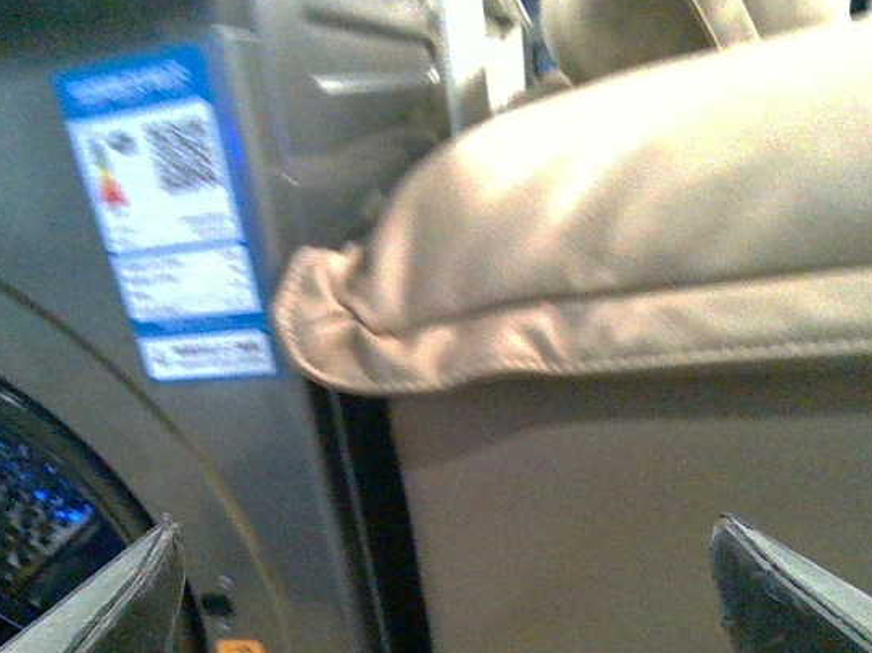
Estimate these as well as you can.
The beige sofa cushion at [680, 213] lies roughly eighteen centimetres from the fingertips.
